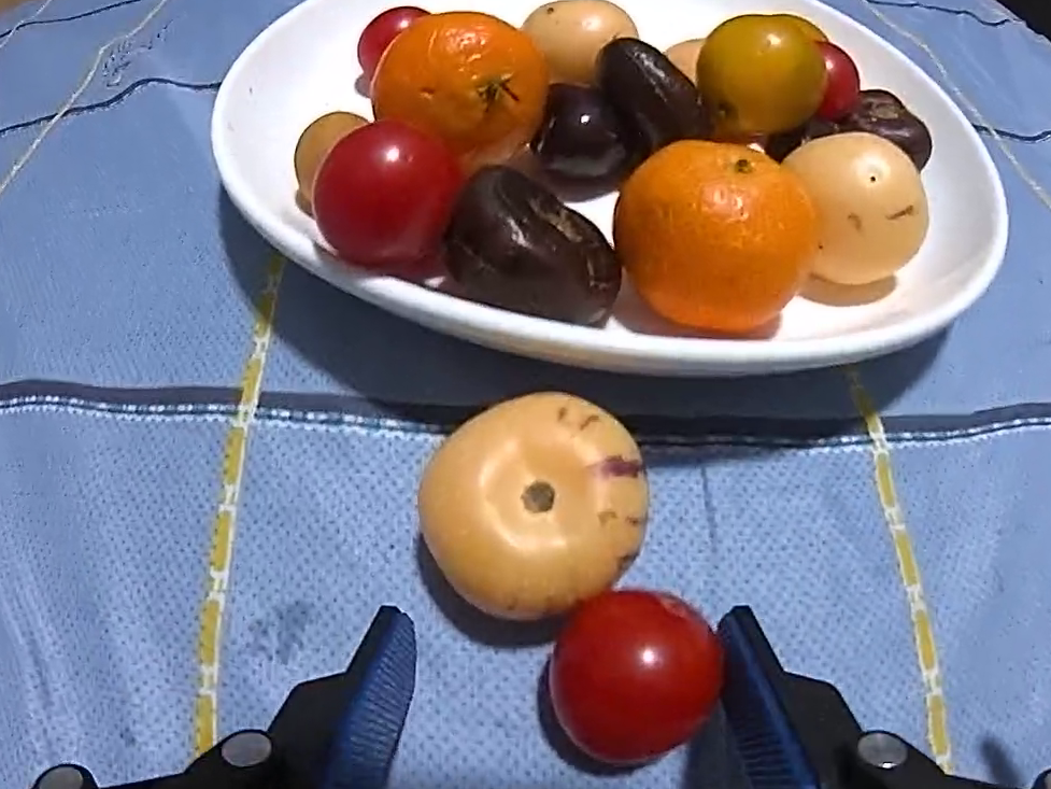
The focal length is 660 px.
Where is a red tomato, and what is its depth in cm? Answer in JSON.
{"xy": [637, 664], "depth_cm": 10.0}
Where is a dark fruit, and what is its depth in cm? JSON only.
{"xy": [517, 252], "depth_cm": 12.4}
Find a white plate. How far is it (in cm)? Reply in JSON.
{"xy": [296, 72], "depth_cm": 18.9}
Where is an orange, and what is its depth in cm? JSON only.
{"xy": [714, 233], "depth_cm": 12.9}
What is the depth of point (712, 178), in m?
0.13
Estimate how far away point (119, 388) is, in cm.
14.9
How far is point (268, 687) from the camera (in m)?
0.12
